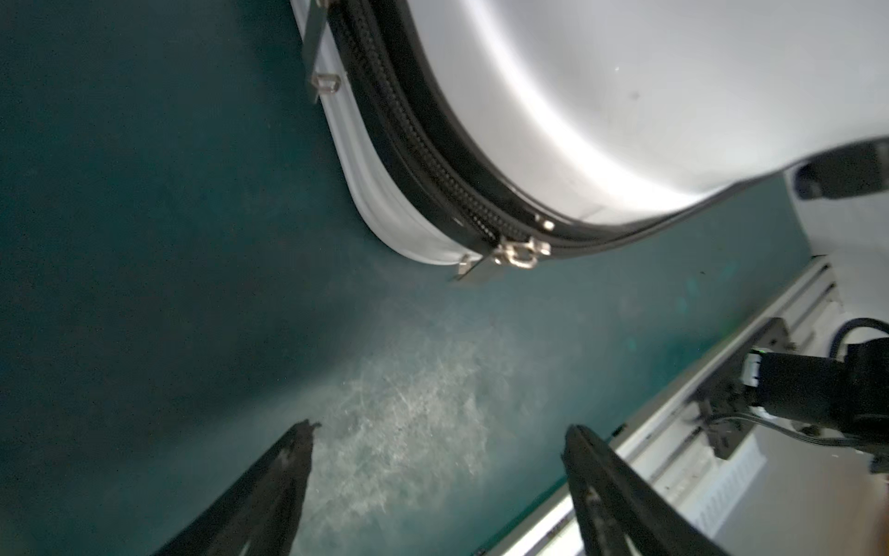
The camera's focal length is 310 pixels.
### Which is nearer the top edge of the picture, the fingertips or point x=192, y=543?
the fingertips

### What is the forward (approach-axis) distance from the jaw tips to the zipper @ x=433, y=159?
approximately 2.9 cm

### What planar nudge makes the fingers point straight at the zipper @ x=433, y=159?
left: 0.2 cm, up: 7.5 cm

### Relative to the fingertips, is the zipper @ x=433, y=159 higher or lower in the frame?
higher

